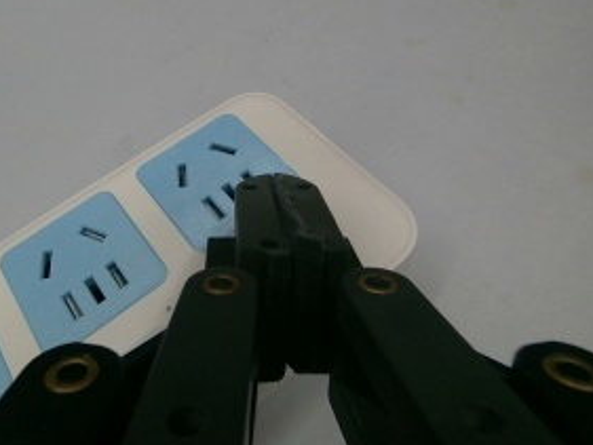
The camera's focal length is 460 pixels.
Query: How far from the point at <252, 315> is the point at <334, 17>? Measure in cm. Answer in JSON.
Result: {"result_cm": 16.4}
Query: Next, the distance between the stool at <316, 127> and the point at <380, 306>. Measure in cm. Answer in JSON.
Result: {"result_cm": null}
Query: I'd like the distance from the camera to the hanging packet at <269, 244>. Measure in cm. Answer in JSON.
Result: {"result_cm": null}
